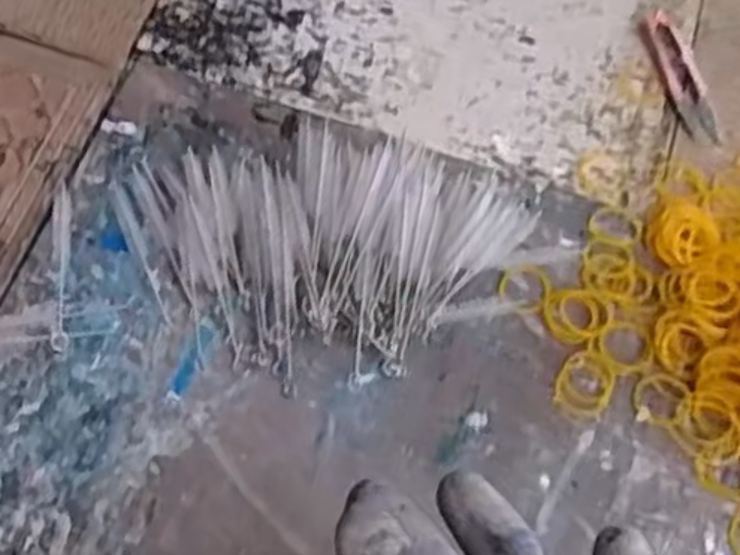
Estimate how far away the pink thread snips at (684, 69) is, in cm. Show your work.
Edge pixels: (652, 10), (706, 143)
Actual size ≈ 9.2 cm
Apparent size = √((706 − 652)² + (143 − 10)²) = 144 px
Focal length ≈ 960 px
Distance from the camera = focal length × actual size ÷ apparent size = 960 × 9.2 ÷ 144 = 61.3 cm
